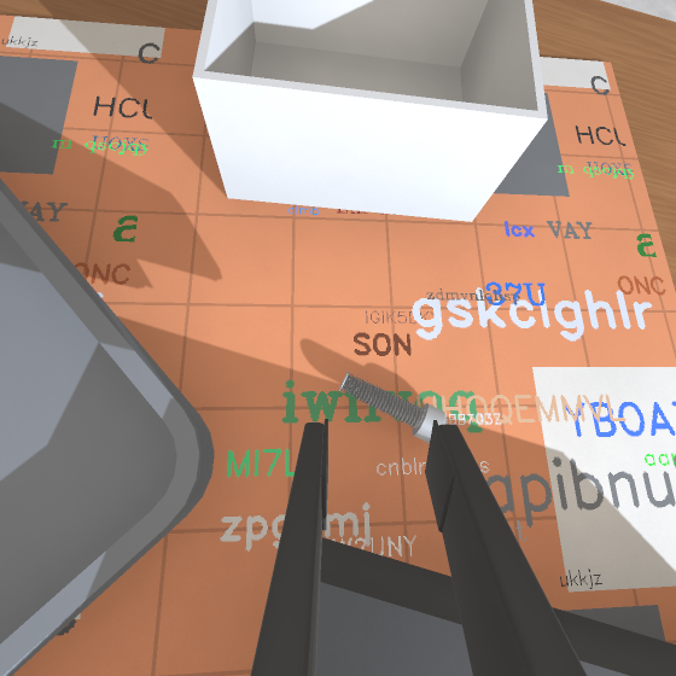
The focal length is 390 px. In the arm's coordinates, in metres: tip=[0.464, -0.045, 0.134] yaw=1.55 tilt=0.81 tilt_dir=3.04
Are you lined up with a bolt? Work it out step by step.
Bolt: at (395, 406)
Where the gripper would land if lowered straight down: (354, 447)
Error right in the image ≈ 0.013 m
Error up in the image ≈ 0.014 m
Image right, in the arm's axes = (cos(yaw), sin(yaw)) = (cos(1.55), sin(1.55)) = (0.021, 1.000)
Image up, in the arm's axes = (-sin(yaw), cos(yaw)) = (-1.000, 0.021)
Move = error right * image right + error up * image up = 0.013 * (0.021, 1.000) + 0.014 * (-1.000, 0.021) = (-0.014, 0.013) m
Goal = tip + move = (0.464, -0.045) + (-0.014, 0.013) = (0.450, -0.032) m
Distance to move = sqrt((-0.014)^2 + 0.013^2) = 0.019 m
Lined up (within 0.02 m)? 0.019 < 0.02, so yes
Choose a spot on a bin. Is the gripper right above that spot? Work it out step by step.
Bin: at (369, 128)
Where the gripper would land if lowered straight down: (354, 447)
Error right in the image ≈ -0.001 m
Error up in the image ≈ 0.099 m
Image right, in the arm's axes = (cos(yaw), sin(yaw)) = (cos(1.55), sin(1.55)) = (0.021, 1.000)
Image up, in the arm's axes = (-sin(yaw), cos(yaw)) = (-1.000, 0.021)
Move = error right * image right + error up * image up = -0.001 * (0.021, 1.000) + 0.099 * (-1.000, 0.021) = (-0.099, 0.001) m
Goal = tip + move = (0.464, -0.045) + (-0.099, 0.001) = (0.365, -0.044) m
Distance to move = sqrt((-0.099)^2 + 0.001^2) = 0.099 m
Lined up (within 0.02 m)? 0.099 >= 0.02, so no
